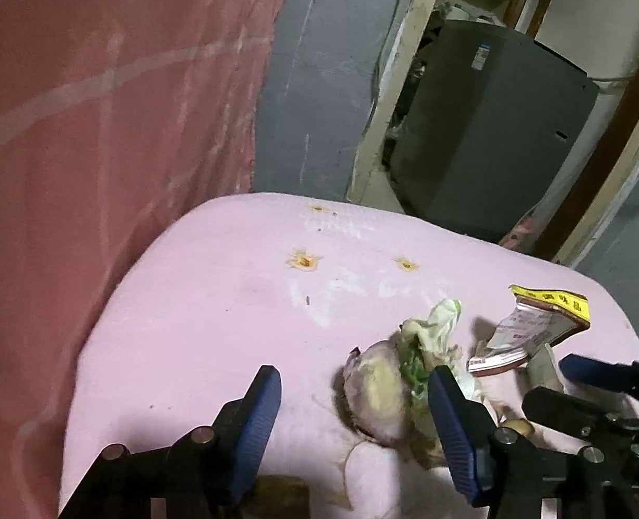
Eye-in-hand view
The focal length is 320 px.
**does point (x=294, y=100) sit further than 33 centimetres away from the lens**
Yes.

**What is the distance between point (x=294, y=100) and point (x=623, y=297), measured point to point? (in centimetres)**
103.4

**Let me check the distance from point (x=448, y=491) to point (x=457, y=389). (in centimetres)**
5.2

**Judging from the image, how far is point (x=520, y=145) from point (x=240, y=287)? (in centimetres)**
114.3

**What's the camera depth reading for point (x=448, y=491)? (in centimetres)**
9.5

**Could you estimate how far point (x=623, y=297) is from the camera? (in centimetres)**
63.1

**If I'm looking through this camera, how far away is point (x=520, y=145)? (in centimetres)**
91.8

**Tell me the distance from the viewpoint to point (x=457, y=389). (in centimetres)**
8.8

